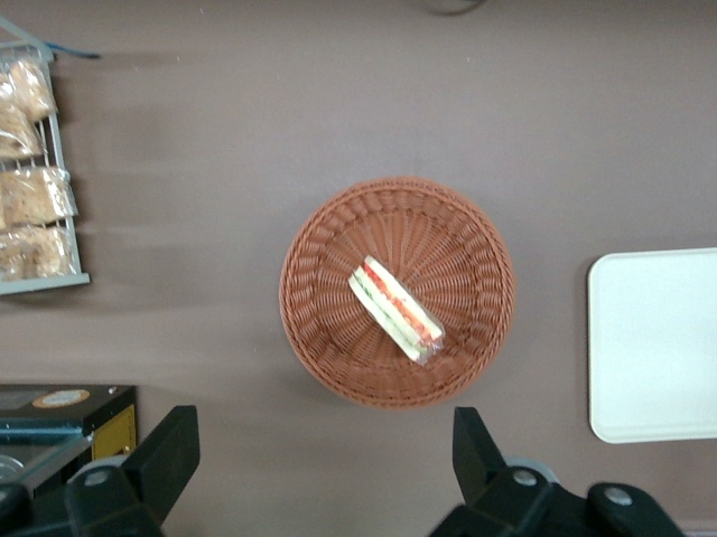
Would a 10 centimetres gap between the fingers be too small for the basket @ (325, 234)?
Answer: Yes
How should the sandwich @ (396, 309) be displaced, using the camera's left/right, up/down and forward/back directions, so that it sits where the basket @ (325, 234) is? Roughly is fine.
Answer: 9 centimetres to the left; 9 centimetres up; 6 centimetres forward
